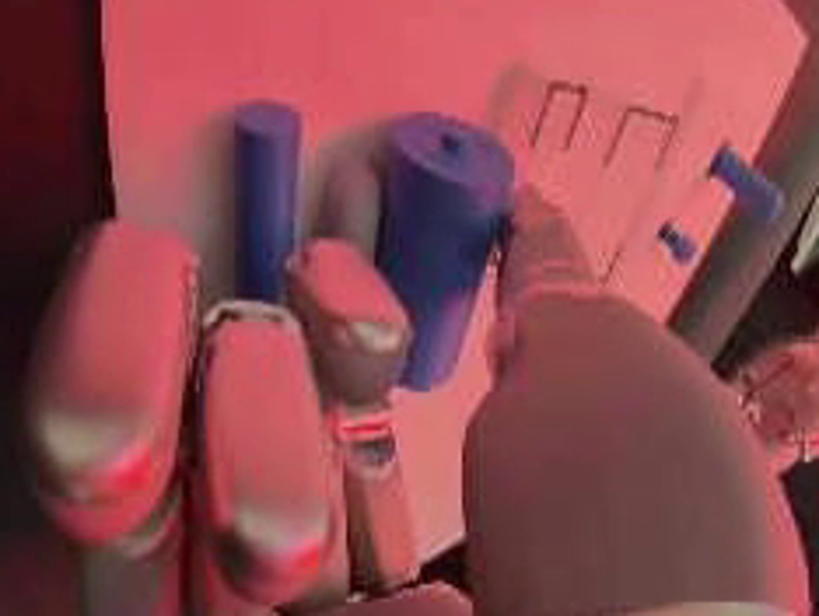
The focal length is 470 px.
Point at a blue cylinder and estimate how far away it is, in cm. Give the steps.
Position in the image: (432, 236)
Edge pixels: (378, 250), (483, 256)
Size in pixels = sqrt((483 - 378)^2 + (256 - 250)^2) = 105 px
Real size: about 2.7 cm
Depth = focal length * real size / size in pixels = 470 * 2.7 / 105 = 12.1 cm
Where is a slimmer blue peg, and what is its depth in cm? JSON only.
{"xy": [264, 194], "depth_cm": 9.4}
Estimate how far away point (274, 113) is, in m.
0.094
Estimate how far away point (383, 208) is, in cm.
12.1
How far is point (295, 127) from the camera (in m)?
0.092
